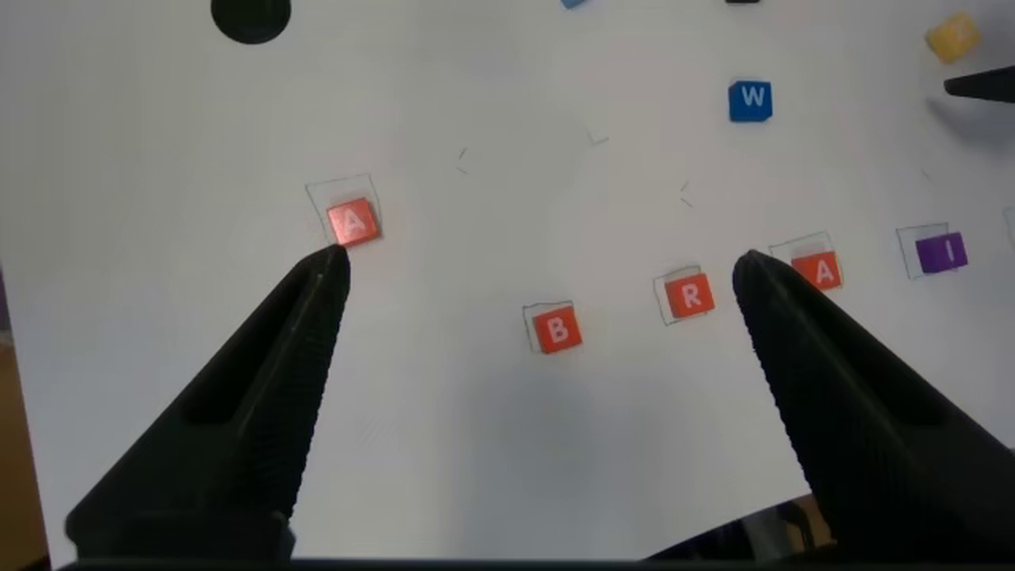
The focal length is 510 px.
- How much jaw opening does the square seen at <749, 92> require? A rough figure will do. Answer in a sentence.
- To fit around the square seen at <749, 92>, the fingers should spread 34 mm.
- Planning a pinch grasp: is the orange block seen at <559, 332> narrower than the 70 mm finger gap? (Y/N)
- Y.
